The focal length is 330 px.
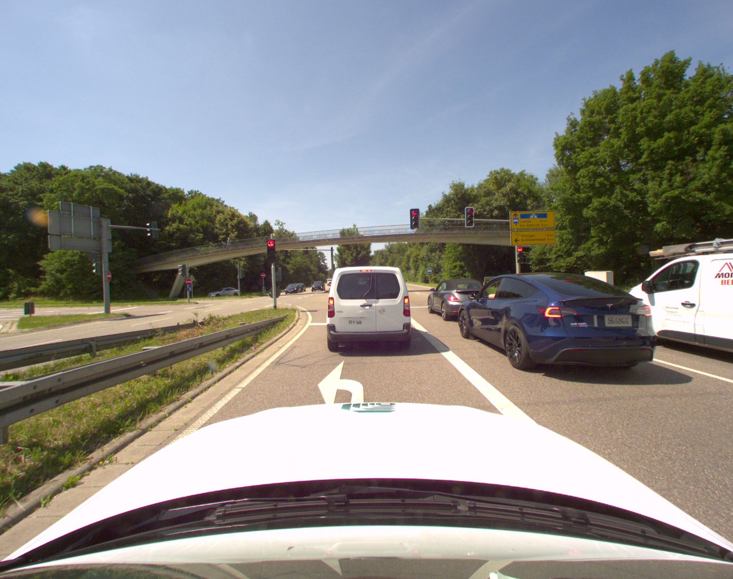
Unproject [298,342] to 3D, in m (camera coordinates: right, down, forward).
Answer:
(-1.67, 1.28, 8.10)

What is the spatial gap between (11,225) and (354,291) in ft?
199

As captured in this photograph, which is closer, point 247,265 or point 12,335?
point 12,335

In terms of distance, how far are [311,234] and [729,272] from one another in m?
36.3

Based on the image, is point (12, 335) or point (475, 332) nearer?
point (475, 332)

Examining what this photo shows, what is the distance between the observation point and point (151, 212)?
5341 cm

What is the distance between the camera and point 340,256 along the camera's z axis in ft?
160

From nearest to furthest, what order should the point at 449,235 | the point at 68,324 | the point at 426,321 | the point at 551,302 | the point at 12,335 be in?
the point at 551,302
the point at 426,321
the point at 12,335
the point at 68,324
the point at 449,235

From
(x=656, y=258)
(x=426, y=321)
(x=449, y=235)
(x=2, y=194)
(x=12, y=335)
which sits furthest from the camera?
(x=2, y=194)

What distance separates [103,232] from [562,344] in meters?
23.7

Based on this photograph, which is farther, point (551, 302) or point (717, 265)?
point (717, 265)

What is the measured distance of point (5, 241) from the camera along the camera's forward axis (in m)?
43.5

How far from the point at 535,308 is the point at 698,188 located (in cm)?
1872

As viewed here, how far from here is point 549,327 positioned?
4.88m

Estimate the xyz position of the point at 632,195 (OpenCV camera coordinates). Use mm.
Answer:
(15384, -5400, 19073)

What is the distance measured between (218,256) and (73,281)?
62.8 feet

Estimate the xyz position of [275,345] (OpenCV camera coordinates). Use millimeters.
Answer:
(-2151, 1306, 7876)

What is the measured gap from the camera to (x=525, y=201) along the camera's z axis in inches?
1450

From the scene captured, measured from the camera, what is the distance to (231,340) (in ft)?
22.6

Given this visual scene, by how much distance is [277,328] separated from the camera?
32.5 feet

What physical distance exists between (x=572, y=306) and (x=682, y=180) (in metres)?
18.3

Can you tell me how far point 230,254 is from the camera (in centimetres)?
4355

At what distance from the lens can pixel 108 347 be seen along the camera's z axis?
23.6ft
